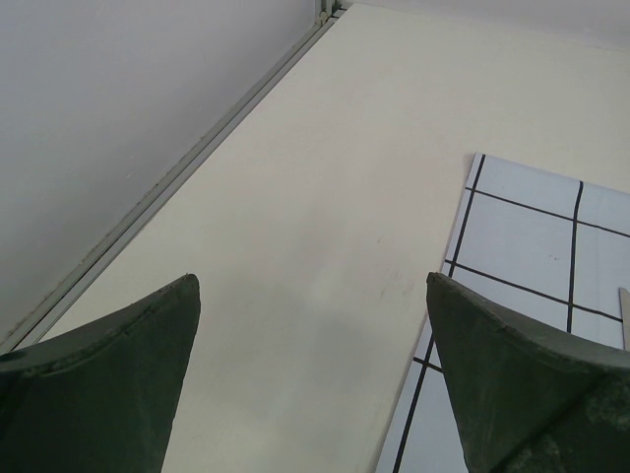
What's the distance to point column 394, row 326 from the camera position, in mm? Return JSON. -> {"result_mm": 261}
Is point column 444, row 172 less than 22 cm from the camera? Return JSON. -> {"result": false}
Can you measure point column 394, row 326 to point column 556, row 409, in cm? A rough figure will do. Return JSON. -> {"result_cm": 19}
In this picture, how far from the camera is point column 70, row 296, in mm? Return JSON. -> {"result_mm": 305}
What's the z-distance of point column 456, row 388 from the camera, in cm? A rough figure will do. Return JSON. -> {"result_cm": 12}
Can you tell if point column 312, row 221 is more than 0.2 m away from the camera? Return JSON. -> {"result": true}
